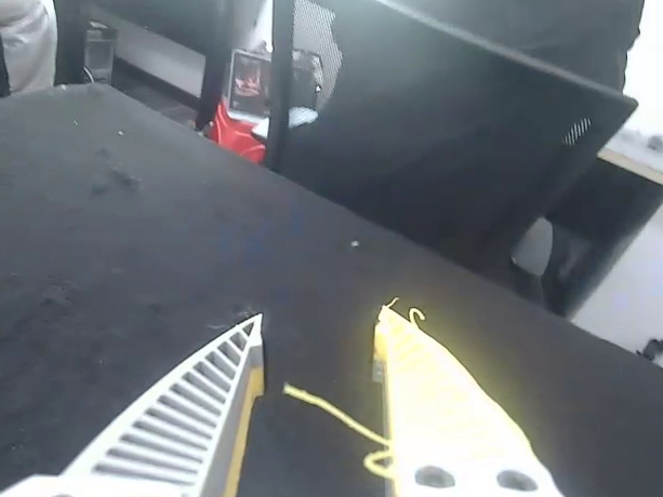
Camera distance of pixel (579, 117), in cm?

approximately 58.9 cm

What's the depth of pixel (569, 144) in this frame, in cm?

approximately 61.3 cm

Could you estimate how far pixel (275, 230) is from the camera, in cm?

approximately 46.2 cm

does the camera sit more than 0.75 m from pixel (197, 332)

no

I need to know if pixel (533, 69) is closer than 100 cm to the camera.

yes

